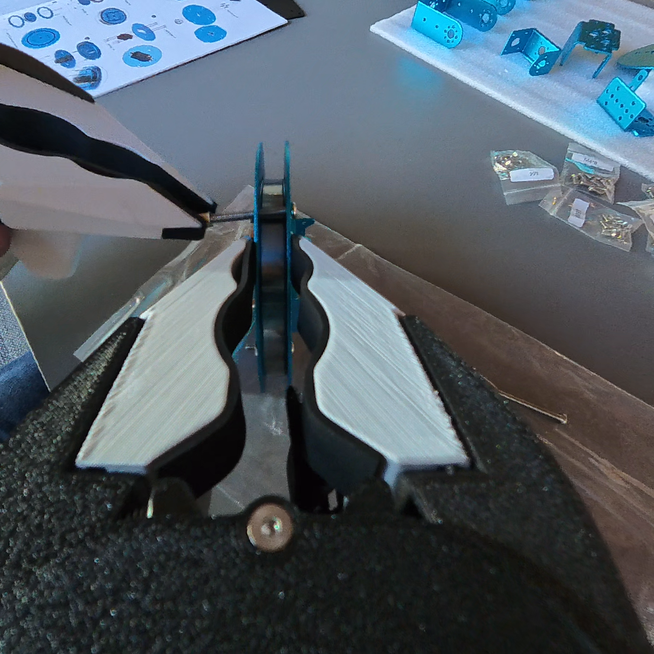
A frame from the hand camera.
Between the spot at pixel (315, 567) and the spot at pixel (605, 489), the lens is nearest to the spot at pixel (315, 567).
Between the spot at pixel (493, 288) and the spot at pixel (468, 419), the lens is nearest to the spot at pixel (468, 419).
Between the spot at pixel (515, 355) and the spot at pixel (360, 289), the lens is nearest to the spot at pixel (360, 289).
